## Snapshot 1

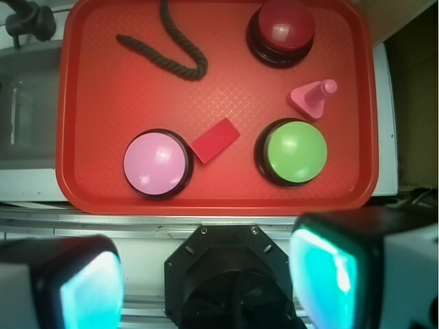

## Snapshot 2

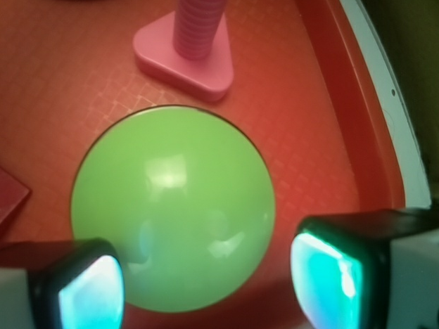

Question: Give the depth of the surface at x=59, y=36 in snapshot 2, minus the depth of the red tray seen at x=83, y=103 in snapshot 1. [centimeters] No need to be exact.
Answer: -18 cm

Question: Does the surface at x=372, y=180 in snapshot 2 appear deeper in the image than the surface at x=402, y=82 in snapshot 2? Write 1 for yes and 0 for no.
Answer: 0

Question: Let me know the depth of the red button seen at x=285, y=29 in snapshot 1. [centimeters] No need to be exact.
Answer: about 26 cm

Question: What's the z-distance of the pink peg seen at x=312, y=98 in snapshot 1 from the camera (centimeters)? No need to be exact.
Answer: about 26 cm

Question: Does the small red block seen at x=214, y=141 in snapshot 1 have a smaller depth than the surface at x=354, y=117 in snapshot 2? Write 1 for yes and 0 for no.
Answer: 0

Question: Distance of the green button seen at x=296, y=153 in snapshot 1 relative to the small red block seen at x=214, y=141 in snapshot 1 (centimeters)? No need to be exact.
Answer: about 10 cm

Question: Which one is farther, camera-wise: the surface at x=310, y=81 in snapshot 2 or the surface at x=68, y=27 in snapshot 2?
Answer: the surface at x=310, y=81 in snapshot 2

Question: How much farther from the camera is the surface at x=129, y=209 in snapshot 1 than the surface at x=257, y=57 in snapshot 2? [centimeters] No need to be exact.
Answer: 14 cm

